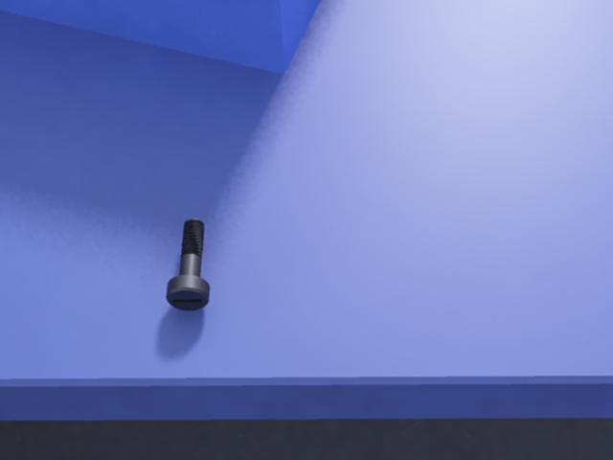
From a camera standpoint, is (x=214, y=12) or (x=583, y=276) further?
(x=214, y=12)

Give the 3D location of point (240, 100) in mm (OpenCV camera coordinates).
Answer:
(-27, -54, 422)

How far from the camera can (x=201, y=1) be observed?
0.412m

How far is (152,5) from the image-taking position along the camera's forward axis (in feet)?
1.390

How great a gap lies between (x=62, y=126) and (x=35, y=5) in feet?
0.226

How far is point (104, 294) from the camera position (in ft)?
1.200

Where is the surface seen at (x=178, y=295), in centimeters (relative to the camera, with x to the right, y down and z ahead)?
(-4.5, 2.3, 35.2)

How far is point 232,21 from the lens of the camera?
416mm

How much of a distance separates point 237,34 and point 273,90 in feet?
0.090

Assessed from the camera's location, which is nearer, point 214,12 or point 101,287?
point 101,287

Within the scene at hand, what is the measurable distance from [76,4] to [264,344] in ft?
0.605

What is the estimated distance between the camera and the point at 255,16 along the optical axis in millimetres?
409

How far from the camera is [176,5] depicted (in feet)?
1.375

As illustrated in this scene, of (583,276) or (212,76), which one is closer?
(583,276)

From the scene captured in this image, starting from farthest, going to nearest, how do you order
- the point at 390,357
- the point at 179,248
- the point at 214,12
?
the point at 214,12, the point at 179,248, the point at 390,357

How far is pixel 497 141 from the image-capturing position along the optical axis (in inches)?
15.94

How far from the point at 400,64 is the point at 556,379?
0.158 m

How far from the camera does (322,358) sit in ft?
1.141

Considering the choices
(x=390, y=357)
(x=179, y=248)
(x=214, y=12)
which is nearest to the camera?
(x=390, y=357)

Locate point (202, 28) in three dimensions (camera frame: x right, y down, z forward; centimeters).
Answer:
(-4.4, -8.5, 42.5)

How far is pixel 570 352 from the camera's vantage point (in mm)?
347

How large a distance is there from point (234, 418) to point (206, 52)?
0.531 feet

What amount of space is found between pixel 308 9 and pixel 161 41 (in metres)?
0.066
